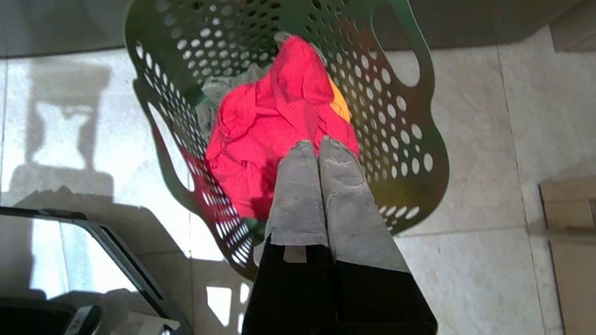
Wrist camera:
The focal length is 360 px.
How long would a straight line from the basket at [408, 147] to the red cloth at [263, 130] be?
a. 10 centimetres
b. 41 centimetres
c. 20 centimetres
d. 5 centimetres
c
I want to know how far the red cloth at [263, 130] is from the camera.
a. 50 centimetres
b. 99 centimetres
a
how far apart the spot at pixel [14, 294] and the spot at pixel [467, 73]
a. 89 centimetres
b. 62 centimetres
a
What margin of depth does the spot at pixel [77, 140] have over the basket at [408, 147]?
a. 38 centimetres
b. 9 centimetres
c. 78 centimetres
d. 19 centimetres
d
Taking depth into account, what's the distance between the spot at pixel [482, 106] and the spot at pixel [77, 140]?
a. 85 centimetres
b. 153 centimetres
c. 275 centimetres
a
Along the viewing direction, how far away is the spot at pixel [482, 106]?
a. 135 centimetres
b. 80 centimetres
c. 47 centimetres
b
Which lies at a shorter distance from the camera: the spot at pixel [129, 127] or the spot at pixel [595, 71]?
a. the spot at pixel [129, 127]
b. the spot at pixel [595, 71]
a
